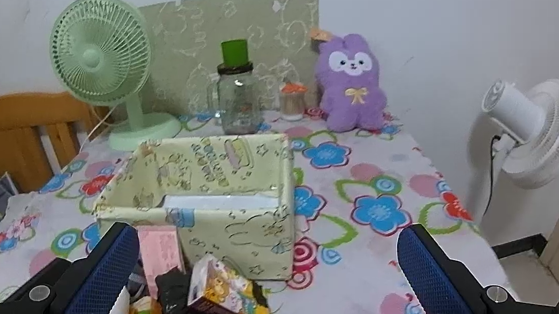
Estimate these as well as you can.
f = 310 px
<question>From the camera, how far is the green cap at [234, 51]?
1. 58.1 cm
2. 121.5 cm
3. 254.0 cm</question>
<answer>1</answer>
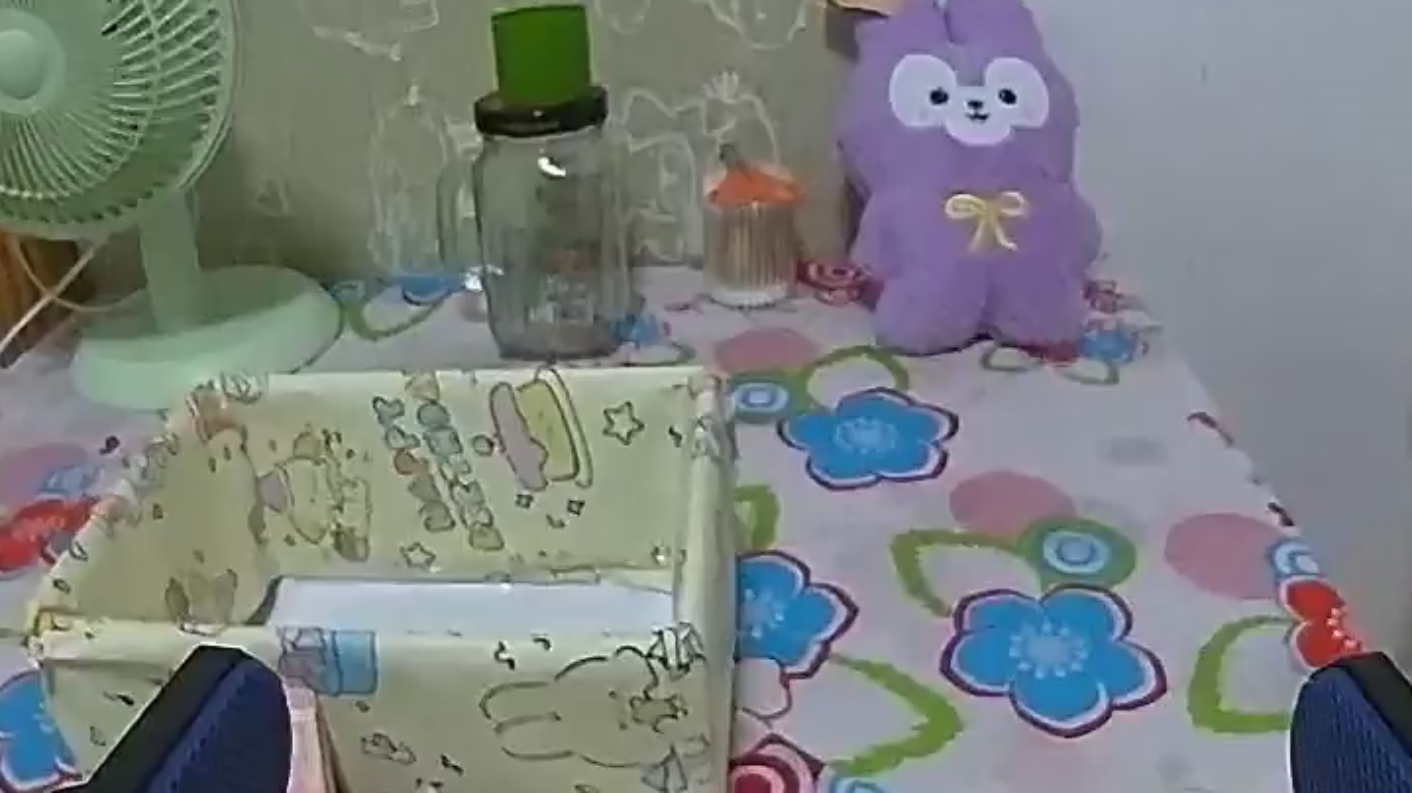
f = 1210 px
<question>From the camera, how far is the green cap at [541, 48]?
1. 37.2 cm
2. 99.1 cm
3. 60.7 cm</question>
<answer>3</answer>
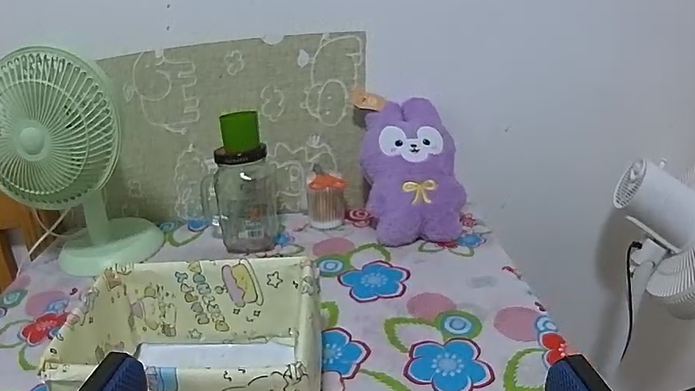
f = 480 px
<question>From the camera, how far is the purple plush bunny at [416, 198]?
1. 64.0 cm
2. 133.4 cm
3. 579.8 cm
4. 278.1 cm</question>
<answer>1</answer>
